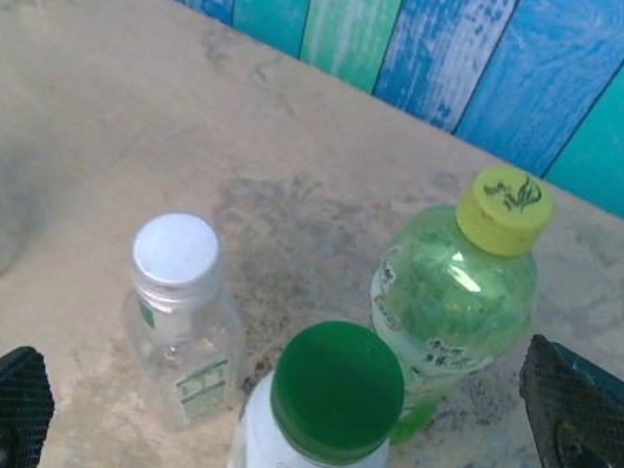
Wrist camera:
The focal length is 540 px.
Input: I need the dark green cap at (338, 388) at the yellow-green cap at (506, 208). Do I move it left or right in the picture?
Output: right
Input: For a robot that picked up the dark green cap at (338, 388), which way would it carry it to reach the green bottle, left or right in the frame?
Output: right
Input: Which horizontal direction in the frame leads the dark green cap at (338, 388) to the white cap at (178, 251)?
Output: left
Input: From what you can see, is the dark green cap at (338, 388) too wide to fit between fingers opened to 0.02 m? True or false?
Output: true
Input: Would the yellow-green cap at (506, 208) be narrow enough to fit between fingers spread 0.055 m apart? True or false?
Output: true
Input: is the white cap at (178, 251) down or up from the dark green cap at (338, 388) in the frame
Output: up
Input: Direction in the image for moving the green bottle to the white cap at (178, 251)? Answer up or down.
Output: up
